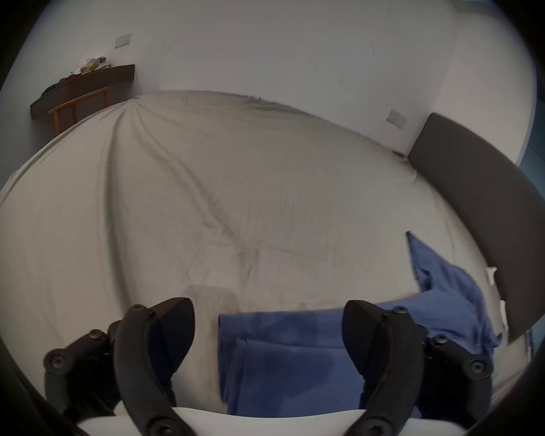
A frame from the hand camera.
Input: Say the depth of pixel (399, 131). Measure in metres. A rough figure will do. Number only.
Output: 1.00
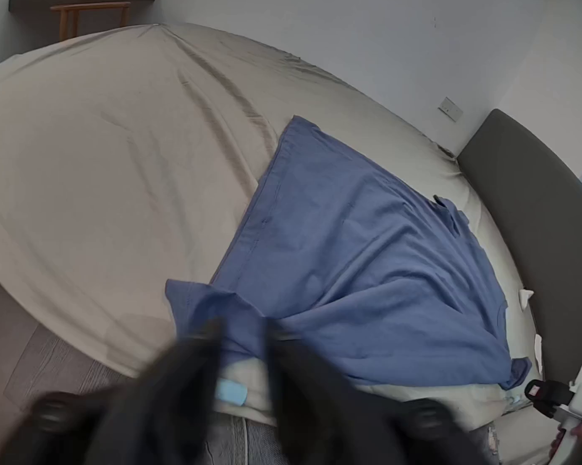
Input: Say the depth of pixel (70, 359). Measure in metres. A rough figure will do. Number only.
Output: 0.10
